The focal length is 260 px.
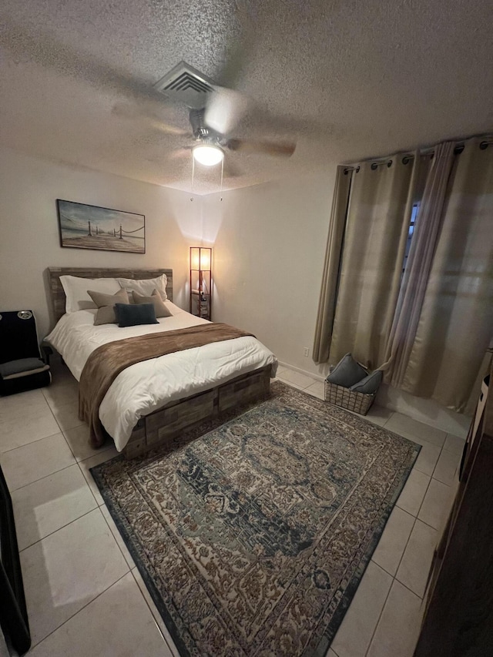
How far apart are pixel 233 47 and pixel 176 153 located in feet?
4.94

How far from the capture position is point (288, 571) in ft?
4.04

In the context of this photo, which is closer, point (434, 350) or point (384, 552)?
point (384, 552)

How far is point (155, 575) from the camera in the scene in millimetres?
1187

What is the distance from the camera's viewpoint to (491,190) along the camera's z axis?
6.11 feet

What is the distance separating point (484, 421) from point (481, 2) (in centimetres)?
146

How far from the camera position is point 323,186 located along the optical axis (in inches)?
112

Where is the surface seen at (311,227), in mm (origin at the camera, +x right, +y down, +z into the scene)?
(762, -1182, 3006)

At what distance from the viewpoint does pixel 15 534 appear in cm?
130

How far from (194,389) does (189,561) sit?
101 centimetres

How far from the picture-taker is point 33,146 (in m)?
2.52

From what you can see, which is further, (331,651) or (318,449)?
(318,449)

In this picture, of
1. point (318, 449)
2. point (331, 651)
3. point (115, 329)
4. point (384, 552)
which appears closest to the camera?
point (331, 651)

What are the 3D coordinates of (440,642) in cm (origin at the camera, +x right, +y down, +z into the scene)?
(55, 90, 73)

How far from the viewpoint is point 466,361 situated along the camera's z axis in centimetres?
209

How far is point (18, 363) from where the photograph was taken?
2607 millimetres

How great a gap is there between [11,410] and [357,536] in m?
2.87

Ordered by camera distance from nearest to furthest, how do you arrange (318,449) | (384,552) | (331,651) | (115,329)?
1. (331,651)
2. (384,552)
3. (318,449)
4. (115,329)

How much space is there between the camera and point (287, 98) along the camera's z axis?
1.56m

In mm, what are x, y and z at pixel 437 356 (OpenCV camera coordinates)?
(1663, 249, 2238)

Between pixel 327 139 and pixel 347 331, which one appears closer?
pixel 327 139

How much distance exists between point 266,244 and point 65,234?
2465mm

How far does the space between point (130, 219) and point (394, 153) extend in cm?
316
